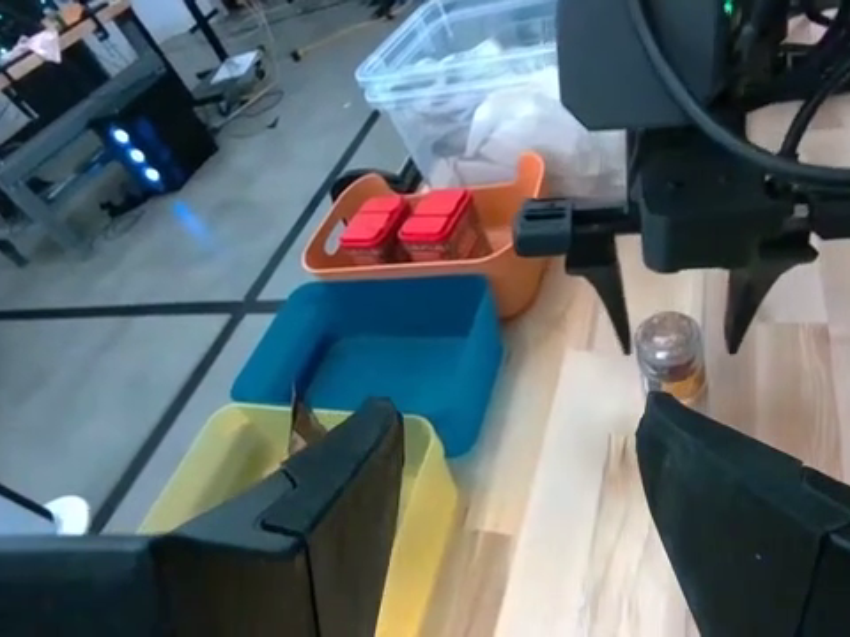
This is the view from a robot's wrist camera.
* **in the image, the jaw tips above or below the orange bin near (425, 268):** below
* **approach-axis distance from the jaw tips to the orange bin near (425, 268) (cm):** 35
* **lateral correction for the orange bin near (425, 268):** left
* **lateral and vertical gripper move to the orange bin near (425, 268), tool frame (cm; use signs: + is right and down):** [-4, 6]
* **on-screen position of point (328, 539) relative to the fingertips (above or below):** below
